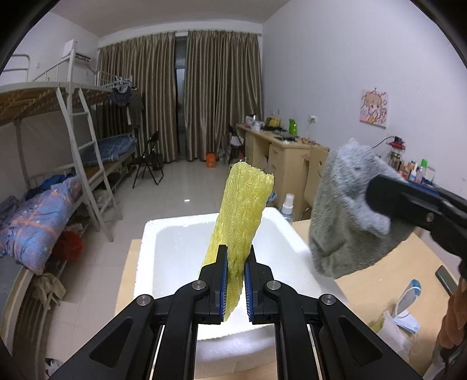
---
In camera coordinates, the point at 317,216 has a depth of 0.10 metres.
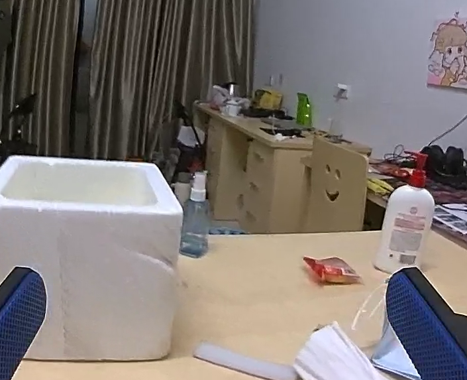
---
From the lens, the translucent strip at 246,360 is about 0.38 metres away.
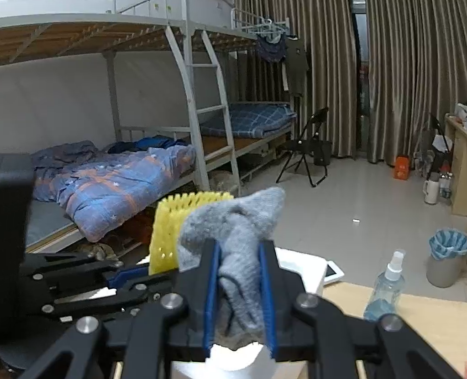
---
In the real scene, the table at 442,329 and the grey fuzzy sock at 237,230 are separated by 0.41 metres, point to point.
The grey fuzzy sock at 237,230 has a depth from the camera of 0.12 metres.
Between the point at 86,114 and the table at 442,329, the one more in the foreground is the table at 442,329.
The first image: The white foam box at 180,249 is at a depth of 0.22 metres.
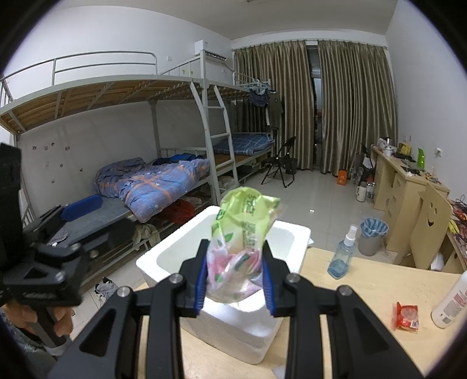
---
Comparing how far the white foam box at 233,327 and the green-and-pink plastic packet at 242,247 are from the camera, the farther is the white foam box.
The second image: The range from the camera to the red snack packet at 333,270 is 0.57 metres.
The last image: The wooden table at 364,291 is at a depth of 0.26 metres.
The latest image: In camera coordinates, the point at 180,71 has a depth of 2.16 metres.
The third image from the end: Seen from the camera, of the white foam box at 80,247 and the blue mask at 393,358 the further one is the blue mask.
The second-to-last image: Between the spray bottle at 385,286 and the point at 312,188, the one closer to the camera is the spray bottle at 385,286.
